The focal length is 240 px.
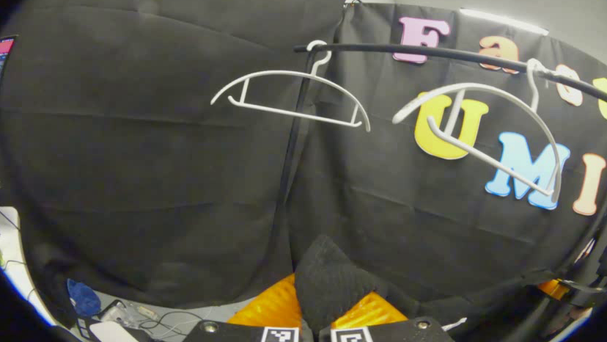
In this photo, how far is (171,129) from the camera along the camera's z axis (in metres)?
0.676

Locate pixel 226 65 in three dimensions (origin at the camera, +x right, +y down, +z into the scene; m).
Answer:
(-0.285, -0.426, 0.738)

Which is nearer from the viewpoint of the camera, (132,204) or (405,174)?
(132,204)

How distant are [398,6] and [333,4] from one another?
407mm

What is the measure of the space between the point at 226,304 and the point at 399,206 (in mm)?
1063

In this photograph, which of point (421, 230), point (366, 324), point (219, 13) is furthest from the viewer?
point (421, 230)

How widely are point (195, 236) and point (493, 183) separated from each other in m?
1.196

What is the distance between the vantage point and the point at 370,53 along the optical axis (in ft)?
3.443

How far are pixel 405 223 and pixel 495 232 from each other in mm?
385

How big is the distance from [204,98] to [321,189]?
690 mm

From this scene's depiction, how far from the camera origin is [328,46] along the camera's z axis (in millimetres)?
413

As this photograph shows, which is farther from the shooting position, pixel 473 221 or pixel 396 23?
pixel 396 23

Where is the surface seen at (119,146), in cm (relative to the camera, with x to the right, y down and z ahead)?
(-56.9, -7.0, 55.2)

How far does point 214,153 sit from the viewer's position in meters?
0.833

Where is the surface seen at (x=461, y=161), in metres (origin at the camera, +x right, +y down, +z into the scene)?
(0.610, -0.031, 0.758)

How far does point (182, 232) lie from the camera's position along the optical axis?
0.820 metres

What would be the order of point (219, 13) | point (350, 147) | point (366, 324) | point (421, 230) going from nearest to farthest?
point (366, 324), point (219, 13), point (421, 230), point (350, 147)

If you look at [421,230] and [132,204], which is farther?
[421,230]

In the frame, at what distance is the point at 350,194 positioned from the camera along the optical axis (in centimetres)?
102.4

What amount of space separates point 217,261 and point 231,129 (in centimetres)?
68.2

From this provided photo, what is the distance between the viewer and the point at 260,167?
1.028 m

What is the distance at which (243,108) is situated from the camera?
864mm

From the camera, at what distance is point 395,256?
2.909ft
